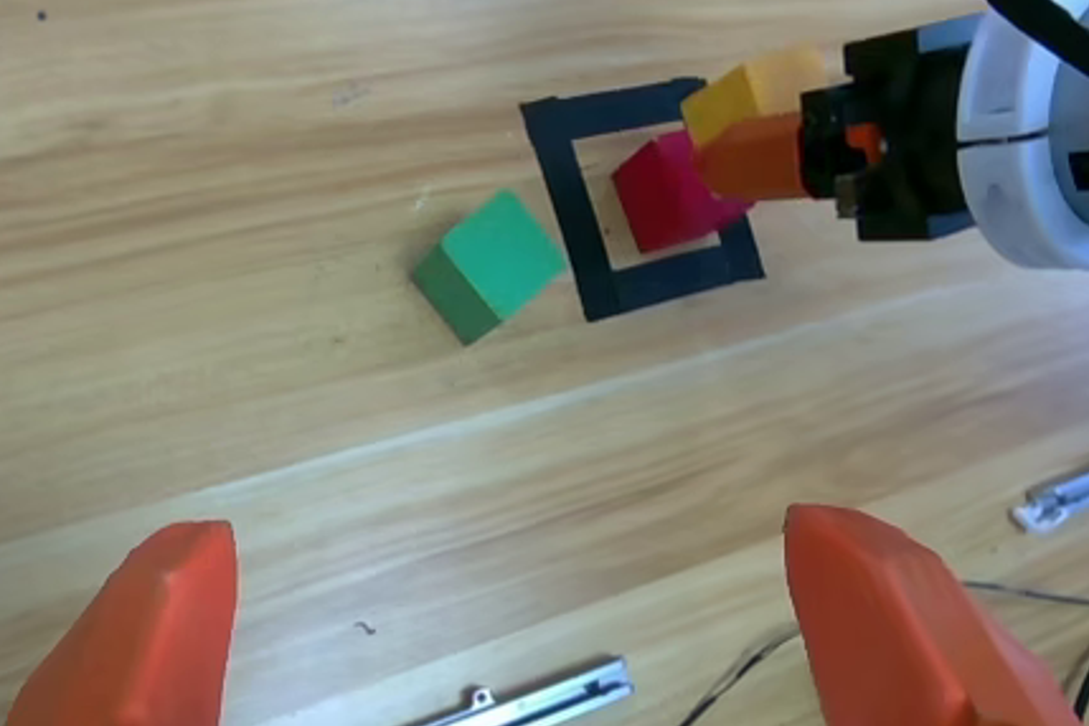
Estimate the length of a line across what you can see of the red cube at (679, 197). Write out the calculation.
Real size ≈ 4.4 cm
Edge pixels: (653, 143), (699, 237)
Size in the image = √((699 - 653)² + (237 - 143)²) = 105 px
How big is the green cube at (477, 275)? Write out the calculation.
Real size ≈ 5.3 cm
Edge pixels: (436, 309), (539, 227)
Size in the image = √((539 - 436)² + (309 - 227)²) = 132 px
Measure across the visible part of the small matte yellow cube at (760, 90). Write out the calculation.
Real size ≈ 5.4 cm
Edge pixels: (684, 121), (823, 66)
Size in the image = √((823 - 684)² + (121 - 66)²) = 149 px
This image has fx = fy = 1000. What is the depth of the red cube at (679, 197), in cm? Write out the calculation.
Depth = focal length × real size / size in the image = 1000 × 4.4 / 105 = 41.9 cm
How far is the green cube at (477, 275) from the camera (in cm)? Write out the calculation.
Depth = focal length × real size / size in the image = 1000 × 5.3 / 132 = 40.2 cm
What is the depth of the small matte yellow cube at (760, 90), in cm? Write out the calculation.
Depth = focal length × real size / size in the image = 1000 × 5.4 / 149 = 36.2 cm
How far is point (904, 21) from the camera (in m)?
0.528
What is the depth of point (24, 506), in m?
0.361
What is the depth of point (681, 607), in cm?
44.5
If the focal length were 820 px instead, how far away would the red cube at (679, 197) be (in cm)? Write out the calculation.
Depth = focal length × real size / size in the image = 820 × 4.4 / 105 = 34.4 cm
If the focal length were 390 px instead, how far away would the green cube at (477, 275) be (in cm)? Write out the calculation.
Depth = focal length × real size / size in the image = 390 × 5.3 / 132 = 15.7 cm
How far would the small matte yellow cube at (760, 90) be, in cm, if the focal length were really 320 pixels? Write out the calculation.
Depth = focal length × real size / size in the image = 320 × 5.4 / 149 = 11.6 cm
